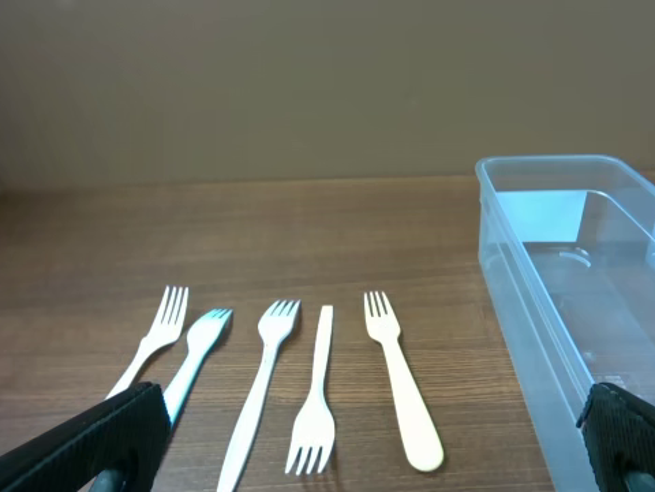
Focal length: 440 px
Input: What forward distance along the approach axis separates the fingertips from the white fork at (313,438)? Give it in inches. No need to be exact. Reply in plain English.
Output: Only counting the approach direction, the white fork at (313,438) is forward of the fingertip plane by 5 inches.
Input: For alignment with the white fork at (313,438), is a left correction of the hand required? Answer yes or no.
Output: yes
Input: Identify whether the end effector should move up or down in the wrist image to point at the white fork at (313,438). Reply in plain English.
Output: To line up on the white fork at (313,438), the camera view shows the gripper should go down.
